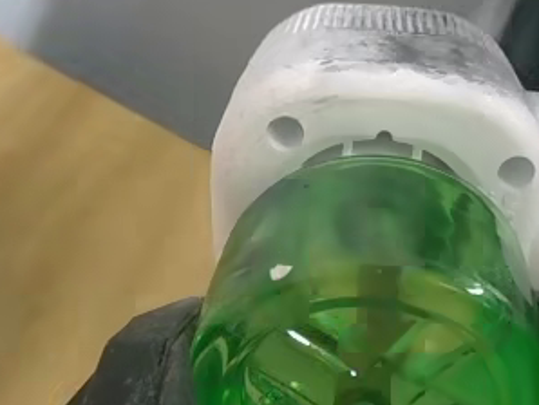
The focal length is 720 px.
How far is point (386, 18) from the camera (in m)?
0.111
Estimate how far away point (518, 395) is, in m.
0.082
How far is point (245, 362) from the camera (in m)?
0.084
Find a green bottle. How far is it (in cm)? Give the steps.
Pixel: (371, 366)
Edge pixels: (194, 369), (535, 312)
Size in pixels = √((535 − 194)² + (369 − 312)²) = 346 px
Actual size ≈ 4.0 cm
Depth = focal length × actual size / size in pixels = 720 × 4.0 / 346 = 8.3 cm
